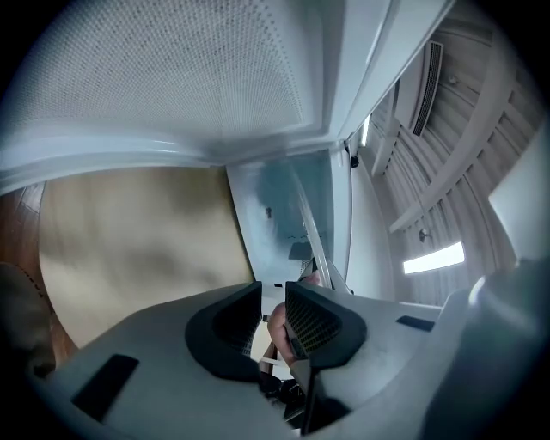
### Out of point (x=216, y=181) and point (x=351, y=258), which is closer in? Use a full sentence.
In this photo, of point (x=216, y=181) and point (x=351, y=258), the one closer to the camera is point (x=216, y=181).

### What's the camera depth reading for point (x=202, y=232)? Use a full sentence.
The z-distance from the camera to point (x=202, y=232) is 21.9 cm.

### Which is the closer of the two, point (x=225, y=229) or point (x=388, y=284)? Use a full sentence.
Measured from the camera, the closer of point (x=225, y=229) and point (x=388, y=284) is point (x=225, y=229).

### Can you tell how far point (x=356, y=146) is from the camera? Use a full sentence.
The z-distance from the camera to point (x=356, y=146) is 333.9 cm.

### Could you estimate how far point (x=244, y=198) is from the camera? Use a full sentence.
From the viewpoint of this photo, point (x=244, y=198) is 28.0 cm away.

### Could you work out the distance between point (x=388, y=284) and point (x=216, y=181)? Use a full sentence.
The direct distance between point (x=388, y=284) and point (x=216, y=181) works out to 341.7 cm.

